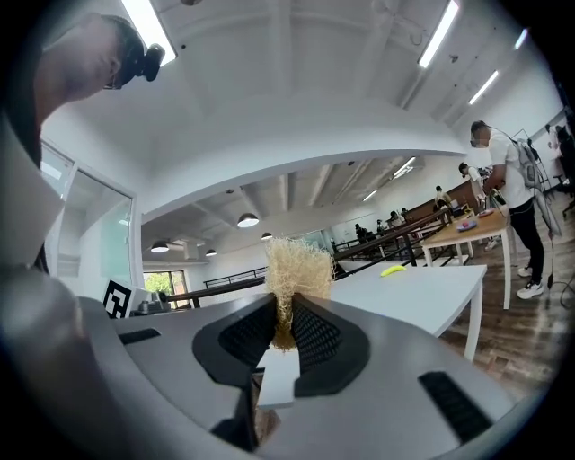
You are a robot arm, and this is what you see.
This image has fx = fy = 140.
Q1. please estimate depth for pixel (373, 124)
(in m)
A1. 1.85 meters from the camera.

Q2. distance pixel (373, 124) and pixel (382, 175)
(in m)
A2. It's about 4.15 meters.

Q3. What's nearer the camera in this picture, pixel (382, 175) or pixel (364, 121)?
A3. Pixel (364, 121) sits closer.

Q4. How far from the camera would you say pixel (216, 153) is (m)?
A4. Roughly 1.66 meters.

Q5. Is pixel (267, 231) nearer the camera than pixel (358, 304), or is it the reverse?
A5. Pixel (358, 304) sits closer.

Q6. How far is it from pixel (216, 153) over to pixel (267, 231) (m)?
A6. ~4.61 meters

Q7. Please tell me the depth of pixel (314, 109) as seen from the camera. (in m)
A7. I'd estimate 1.88 meters.

